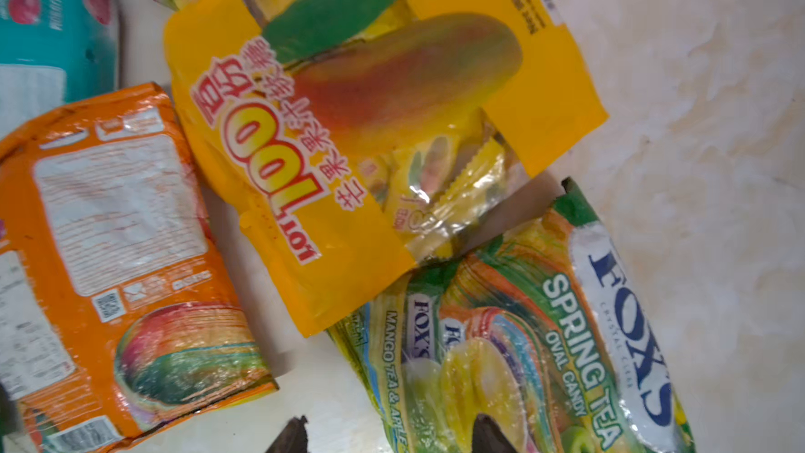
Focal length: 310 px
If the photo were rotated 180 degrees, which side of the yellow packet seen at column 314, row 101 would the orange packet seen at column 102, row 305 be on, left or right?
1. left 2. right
2
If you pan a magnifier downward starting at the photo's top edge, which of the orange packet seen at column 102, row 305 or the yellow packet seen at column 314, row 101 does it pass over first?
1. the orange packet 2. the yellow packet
2
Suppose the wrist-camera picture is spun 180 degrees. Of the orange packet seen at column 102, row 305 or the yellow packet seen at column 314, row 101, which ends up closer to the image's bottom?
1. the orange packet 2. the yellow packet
2
